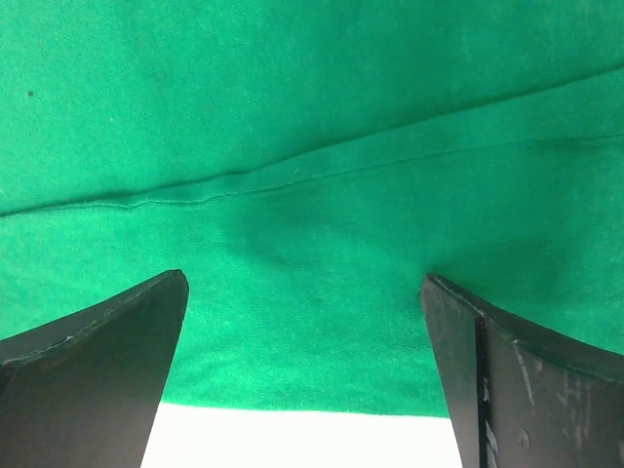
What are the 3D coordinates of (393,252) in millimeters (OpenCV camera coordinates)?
(29, 6, 149)

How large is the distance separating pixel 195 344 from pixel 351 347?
0.257 feet

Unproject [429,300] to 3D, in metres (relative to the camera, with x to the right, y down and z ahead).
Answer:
(0.042, 0.024, 0.150)

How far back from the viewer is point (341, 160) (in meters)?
0.142

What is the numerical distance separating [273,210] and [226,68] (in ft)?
0.172

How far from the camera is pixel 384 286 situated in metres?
0.156

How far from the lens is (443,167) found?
13.2 cm

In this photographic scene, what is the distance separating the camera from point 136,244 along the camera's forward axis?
7.54 inches

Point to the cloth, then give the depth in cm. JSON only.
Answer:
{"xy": [324, 146], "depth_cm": 14.3}

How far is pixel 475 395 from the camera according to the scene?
0.345 ft

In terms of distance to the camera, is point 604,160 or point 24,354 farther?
point 604,160

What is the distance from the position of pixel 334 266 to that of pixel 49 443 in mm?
103

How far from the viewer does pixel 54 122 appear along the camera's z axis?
18.1cm

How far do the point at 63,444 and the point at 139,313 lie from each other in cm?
3.7

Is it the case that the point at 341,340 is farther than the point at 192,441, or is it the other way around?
the point at 192,441

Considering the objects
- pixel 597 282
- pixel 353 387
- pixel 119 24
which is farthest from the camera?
pixel 353 387

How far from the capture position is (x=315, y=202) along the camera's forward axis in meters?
0.152

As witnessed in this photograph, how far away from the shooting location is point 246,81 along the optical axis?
144 mm
